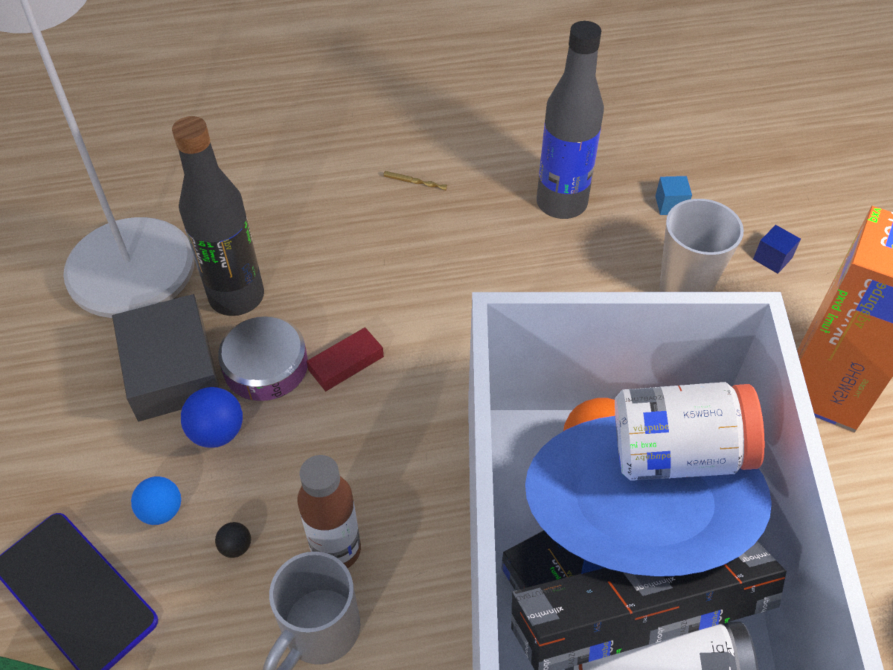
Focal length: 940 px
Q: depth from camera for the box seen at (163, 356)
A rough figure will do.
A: around 910 millimeters
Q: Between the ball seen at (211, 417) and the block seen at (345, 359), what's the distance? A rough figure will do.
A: around 148 millimeters
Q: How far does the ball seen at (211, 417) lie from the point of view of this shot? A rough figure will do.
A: around 858 millimeters
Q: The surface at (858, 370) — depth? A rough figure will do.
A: around 845 millimeters
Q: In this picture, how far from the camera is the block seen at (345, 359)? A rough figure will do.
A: around 939 millimeters
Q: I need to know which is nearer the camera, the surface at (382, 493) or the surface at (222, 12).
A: the surface at (382, 493)
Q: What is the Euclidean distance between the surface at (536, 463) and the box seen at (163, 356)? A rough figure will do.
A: around 382 millimeters
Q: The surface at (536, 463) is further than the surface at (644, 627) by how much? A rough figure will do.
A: around 116 millimeters
